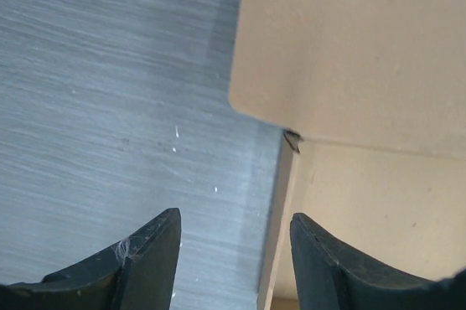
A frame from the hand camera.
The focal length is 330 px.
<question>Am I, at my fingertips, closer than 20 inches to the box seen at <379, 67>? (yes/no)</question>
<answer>Yes.</answer>
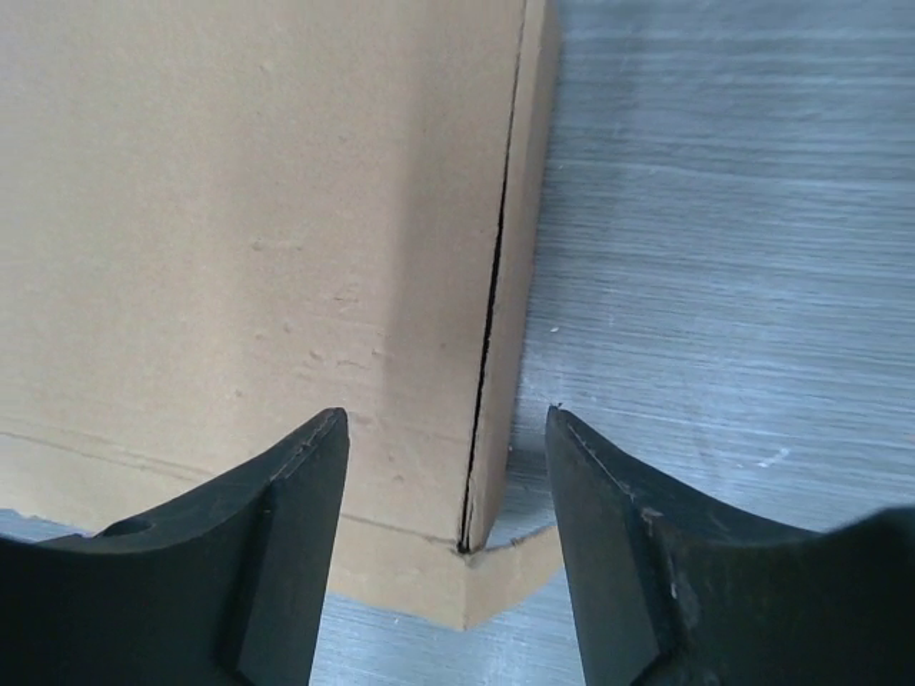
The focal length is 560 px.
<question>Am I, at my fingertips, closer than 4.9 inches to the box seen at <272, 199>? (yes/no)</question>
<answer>Yes.</answer>
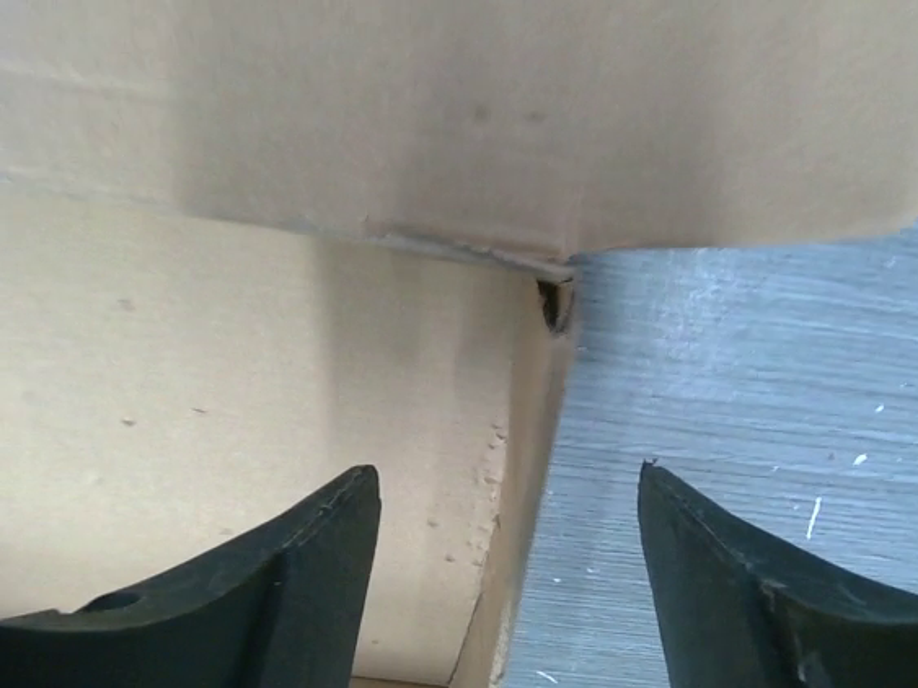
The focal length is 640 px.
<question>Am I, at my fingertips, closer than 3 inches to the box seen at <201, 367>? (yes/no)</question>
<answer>No.</answer>
